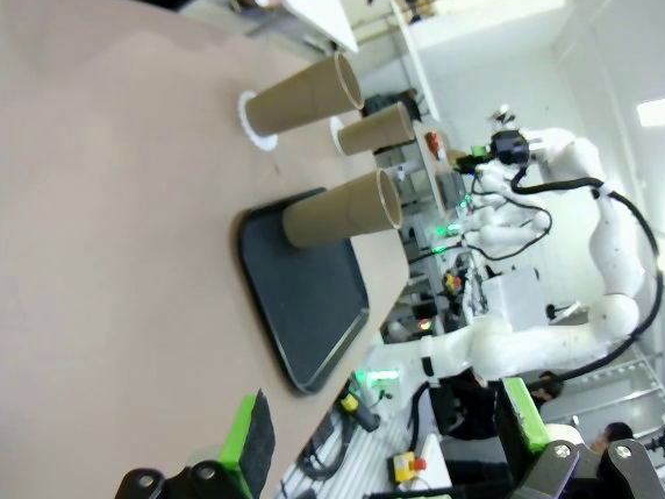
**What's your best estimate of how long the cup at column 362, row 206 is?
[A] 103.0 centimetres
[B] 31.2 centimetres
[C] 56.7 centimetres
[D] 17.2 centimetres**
[D] 17.2 centimetres

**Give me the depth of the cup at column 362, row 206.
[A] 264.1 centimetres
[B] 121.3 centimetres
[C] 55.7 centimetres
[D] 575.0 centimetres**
[C] 55.7 centimetres

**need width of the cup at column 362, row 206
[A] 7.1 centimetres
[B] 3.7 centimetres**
[A] 7.1 centimetres

